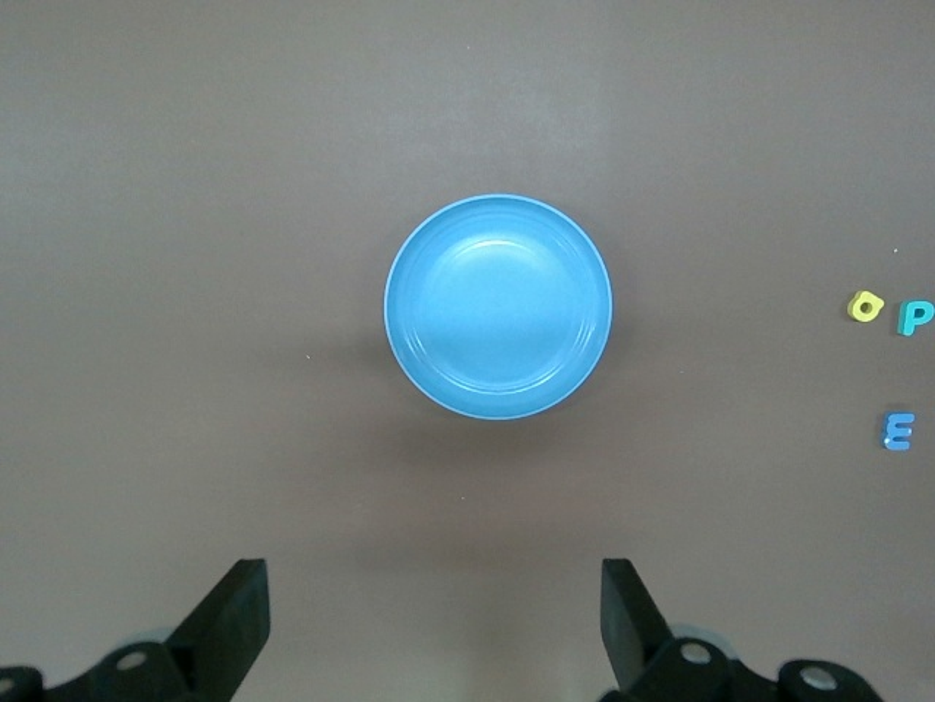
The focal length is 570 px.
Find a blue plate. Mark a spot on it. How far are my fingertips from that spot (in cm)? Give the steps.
Where the fingertips would meet: pixel (436, 571), depth ≈ 16.4 cm
Blue plate: pixel (500, 307), depth ≈ 50.6 cm
Ahead = object depth - fingertip depth = 50.6 - 16.4 = 34.2 cm
Right of the fingertips ≈ 3.6 cm
Down from the fingertips ≈ -10.6 cm
Distance = √(ahead² + right² + down²) = √(34.2² + 3.6² + (-10.6)²) = 36.0 cm
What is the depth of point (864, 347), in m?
0.52
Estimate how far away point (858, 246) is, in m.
0.50
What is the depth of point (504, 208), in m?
0.48
